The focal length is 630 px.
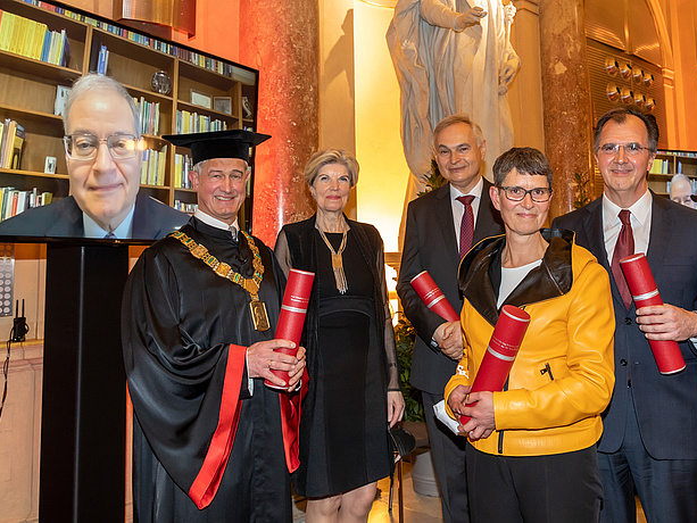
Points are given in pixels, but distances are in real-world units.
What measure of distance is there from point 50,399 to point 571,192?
5845 mm

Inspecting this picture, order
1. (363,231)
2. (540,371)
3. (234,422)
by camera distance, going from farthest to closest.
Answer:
(363,231) → (234,422) → (540,371)

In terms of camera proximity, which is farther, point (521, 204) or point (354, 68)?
point (354, 68)

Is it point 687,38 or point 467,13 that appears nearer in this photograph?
point 467,13

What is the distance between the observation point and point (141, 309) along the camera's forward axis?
2224 millimetres

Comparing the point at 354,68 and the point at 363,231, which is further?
the point at 354,68

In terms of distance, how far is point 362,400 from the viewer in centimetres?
270

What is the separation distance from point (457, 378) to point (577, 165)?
5.90 m

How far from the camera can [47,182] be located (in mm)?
2719

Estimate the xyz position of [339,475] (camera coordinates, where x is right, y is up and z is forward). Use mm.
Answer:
(-34, -889, 2625)

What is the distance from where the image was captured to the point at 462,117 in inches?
112

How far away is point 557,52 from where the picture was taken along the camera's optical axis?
7.30 metres

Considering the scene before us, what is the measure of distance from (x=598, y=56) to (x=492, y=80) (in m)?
5.16

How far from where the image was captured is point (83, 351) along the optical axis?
2.62 m

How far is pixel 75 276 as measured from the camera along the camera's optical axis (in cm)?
268

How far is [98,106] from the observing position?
289 cm

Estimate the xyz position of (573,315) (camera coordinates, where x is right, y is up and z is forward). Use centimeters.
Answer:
(63, -15, 170)

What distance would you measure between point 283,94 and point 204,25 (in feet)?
2.73

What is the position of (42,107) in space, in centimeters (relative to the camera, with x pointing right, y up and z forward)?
(-124, 63, 272)

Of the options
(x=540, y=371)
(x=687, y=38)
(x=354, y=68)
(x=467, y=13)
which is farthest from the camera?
(x=687, y=38)

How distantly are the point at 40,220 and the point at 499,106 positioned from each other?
11.8 ft

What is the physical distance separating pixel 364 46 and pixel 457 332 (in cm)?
458

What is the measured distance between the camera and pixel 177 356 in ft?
7.13
